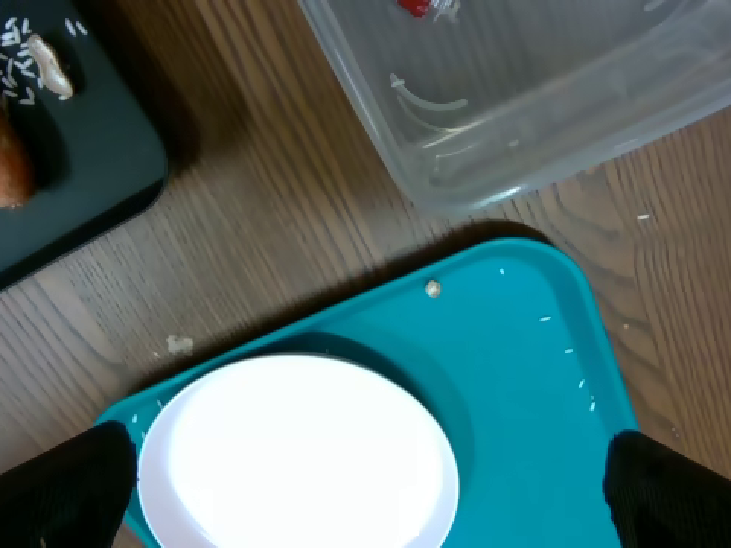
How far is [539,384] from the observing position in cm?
29.0

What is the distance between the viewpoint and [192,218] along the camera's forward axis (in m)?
0.26

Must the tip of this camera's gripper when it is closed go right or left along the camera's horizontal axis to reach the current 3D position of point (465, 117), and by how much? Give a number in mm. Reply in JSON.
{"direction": "right", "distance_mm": 48}

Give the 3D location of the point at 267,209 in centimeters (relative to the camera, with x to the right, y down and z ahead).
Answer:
(-5.1, -3.3, 25.7)

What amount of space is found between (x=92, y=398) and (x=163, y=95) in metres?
0.18

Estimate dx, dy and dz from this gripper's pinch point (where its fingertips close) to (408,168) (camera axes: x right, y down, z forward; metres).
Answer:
(0.021, -0.087, 0.153)

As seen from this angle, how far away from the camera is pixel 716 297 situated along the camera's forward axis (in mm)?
279

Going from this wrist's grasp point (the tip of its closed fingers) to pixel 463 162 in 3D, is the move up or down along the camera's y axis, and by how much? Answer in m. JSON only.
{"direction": "up", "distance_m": 0.090}

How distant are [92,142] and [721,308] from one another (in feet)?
1.16

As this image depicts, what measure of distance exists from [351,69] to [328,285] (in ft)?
0.36

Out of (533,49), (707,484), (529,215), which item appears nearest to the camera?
(707,484)

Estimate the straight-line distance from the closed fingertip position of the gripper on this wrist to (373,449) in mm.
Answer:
213

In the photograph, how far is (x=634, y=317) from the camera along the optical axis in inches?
11.10

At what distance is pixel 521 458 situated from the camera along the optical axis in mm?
308

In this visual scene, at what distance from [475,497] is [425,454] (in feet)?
0.18

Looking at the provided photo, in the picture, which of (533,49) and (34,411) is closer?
(533,49)

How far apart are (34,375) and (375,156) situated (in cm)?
23.1

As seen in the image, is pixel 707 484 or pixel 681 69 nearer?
pixel 707 484

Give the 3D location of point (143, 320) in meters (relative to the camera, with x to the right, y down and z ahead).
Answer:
(-0.123, 0.026, 0.275)

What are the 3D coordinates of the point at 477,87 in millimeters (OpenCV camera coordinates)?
(54, -90, 238)

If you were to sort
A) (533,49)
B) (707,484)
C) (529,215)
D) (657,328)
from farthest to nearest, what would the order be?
(657,328) > (529,215) > (533,49) > (707,484)

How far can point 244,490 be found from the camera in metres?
0.30

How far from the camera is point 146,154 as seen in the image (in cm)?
24.4

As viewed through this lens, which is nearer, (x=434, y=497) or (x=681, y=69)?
(x=681, y=69)

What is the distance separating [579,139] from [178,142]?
0.20 m

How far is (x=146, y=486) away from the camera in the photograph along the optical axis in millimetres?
284

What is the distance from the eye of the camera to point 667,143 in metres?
0.25
